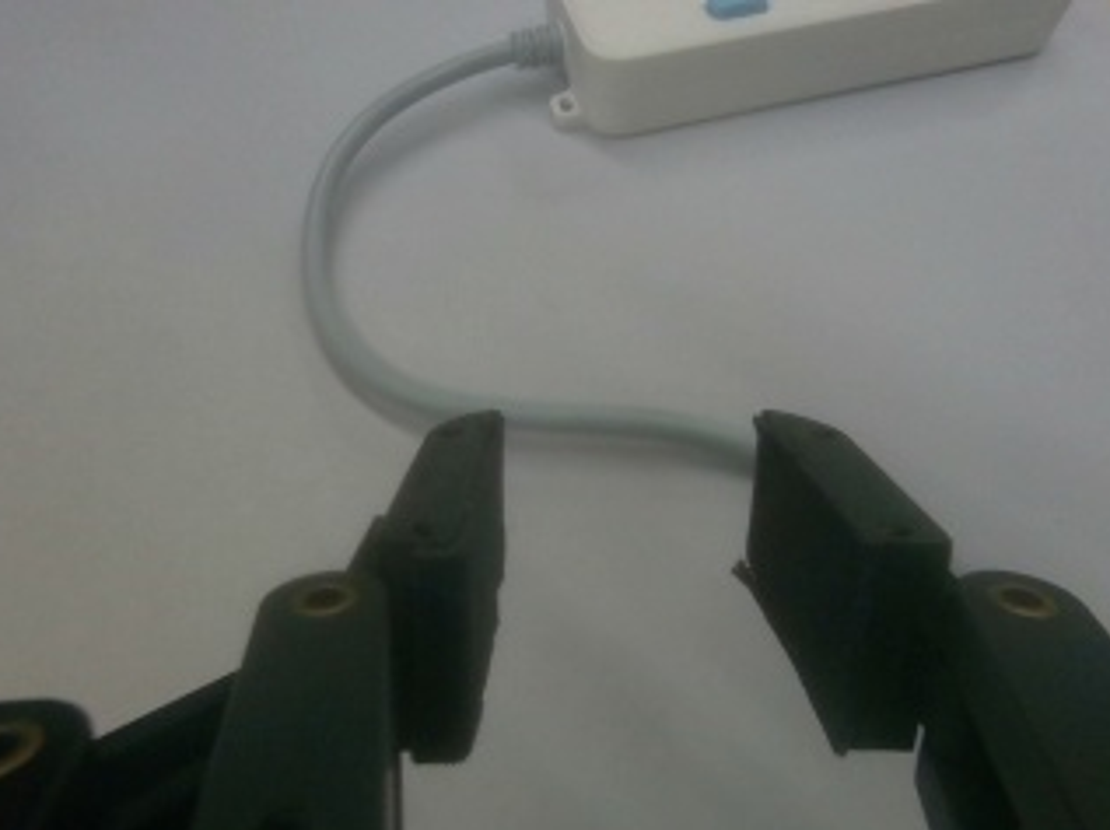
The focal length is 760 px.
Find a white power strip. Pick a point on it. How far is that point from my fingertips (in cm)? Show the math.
Where the fingertips would meet: pixel (622, 464), depth ~ 11.2 cm
White power strip: pixel (674, 61), depth ~ 22.7 cm
Forward = object depth - fingertip depth = 22.7 - 11.2 = 11.5 cm
Right of the fingertips ~ 2.5 cm
Down from the fingertips ~ -11.4 cm
Straight-line distance = sqrt(forward**2 + right**2 + down**2) = sqrt(11.5**2 + 2.5**2 + (-11.4)**2) = 16.4 cm
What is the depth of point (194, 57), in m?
0.284
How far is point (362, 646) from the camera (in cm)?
6.4
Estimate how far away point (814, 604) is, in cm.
8.2
